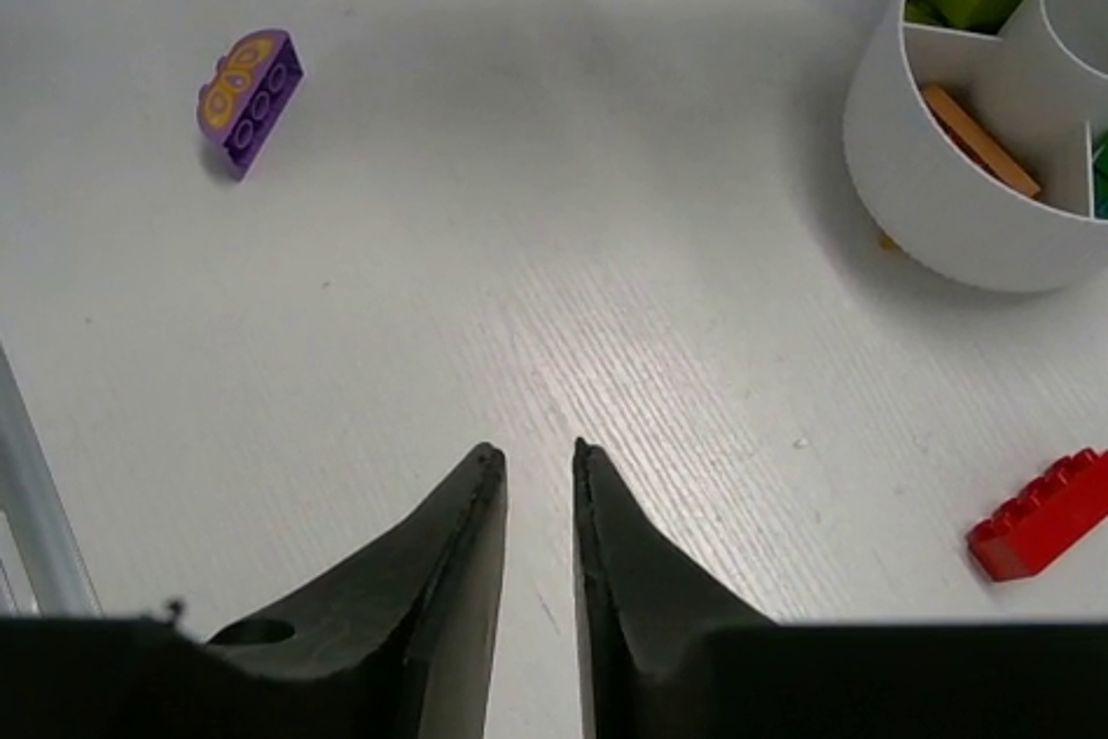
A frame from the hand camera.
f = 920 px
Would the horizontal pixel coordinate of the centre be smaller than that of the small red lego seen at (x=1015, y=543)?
yes
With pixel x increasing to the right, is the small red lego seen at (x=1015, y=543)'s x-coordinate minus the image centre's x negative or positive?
positive
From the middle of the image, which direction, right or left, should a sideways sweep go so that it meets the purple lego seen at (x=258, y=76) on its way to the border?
left
